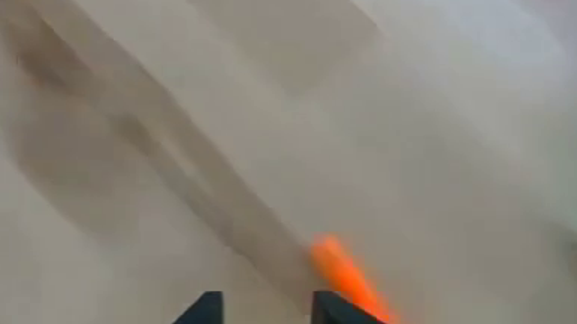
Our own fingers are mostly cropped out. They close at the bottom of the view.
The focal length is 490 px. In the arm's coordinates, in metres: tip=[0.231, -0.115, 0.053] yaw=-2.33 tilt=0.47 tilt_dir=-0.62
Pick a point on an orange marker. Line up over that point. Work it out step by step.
Orange marker: at (350, 285)
Going straight down, the gripper lands at: (272, 304)
Error right in the image: about 0.028 m
Error up in the image: about 0.006 m
Image right, in the arm's axes = (cos(yaw), sin(yaw)) = (cos(-2.33), sin(-2.33)) = (-0.688, -0.725)
Image up, in the arm's axes = (-sin(yaw), cos(yaw)) = (0.725, -0.688)
Move = error right * image right + error up * image up = 0.028 * (-0.688, -0.725) + 0.006 * (0.725, -0.688) = (-0.015, -0.024) m
New position = tip + move = (0.231, -0.115) + (-0.015, -0.024) = (0.216, -0.139) m
Length of the move = sqrt((-0.015)^2 + (-0.024)^2) = 0.028 m
Already lined up (within 0.02 m)? 0.028 >= 0.02, so no
